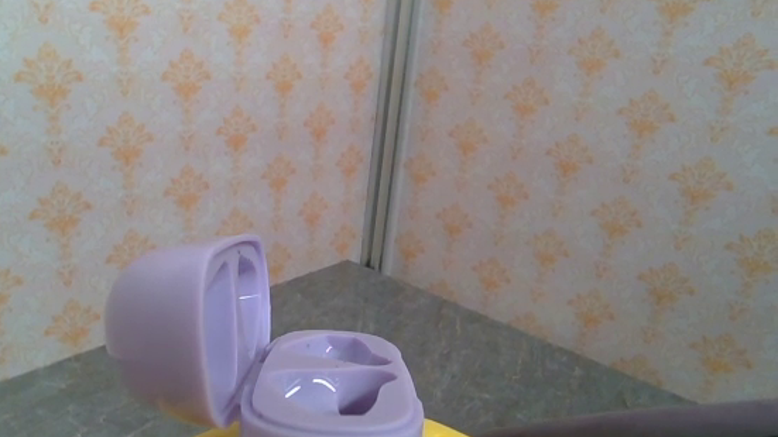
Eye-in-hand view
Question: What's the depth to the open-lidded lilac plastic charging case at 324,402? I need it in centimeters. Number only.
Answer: 6.7

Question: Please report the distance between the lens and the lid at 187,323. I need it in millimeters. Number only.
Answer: 62

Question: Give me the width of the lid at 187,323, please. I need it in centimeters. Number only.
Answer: 2.1

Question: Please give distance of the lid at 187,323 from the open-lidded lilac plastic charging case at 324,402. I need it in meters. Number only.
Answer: 0.019

